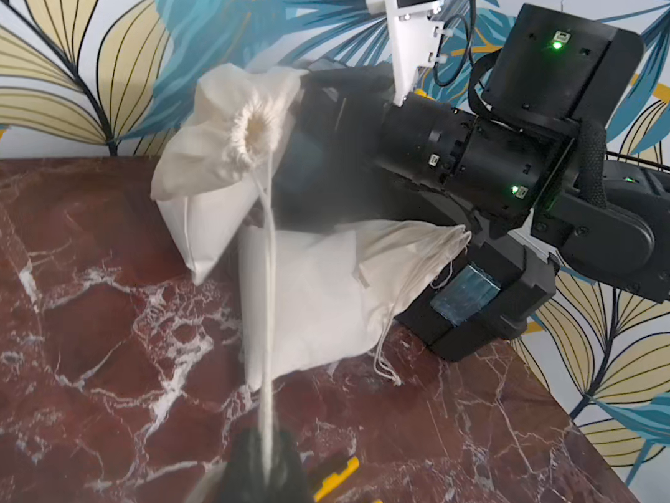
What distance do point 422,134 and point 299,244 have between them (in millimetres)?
205

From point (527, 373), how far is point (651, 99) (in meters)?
0.407

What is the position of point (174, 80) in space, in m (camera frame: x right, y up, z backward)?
(-0.208, 0.208, -0.499)

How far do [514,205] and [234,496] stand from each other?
281 mm

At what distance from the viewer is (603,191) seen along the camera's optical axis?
28.3 centimetres

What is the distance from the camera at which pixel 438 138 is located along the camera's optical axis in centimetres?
30.6

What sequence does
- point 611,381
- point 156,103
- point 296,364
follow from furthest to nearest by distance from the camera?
point 611,381 → point 156,103 → point 296,364

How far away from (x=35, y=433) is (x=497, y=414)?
0.555 m

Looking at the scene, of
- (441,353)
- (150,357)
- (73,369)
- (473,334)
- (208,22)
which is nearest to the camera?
(73,369)

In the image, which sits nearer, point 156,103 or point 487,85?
point 487,85

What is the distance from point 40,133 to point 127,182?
11.1 centimetres

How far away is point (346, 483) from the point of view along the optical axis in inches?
17.15

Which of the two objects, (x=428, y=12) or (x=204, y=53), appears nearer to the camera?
(x=428, y=12)

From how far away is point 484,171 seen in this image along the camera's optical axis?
0.304m

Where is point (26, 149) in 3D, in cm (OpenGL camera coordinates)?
(-36.1, 11.0, -42.7)

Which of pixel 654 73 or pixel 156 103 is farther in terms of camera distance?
pixel 654 73

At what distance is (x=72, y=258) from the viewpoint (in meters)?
0.391

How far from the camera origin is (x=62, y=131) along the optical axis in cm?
44.3

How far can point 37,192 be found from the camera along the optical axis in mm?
410

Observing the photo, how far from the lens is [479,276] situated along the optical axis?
0.542 m

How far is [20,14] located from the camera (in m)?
0.328

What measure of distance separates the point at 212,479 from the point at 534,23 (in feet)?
1.290

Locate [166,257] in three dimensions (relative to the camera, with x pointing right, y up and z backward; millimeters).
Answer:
(-196, -7, -462)
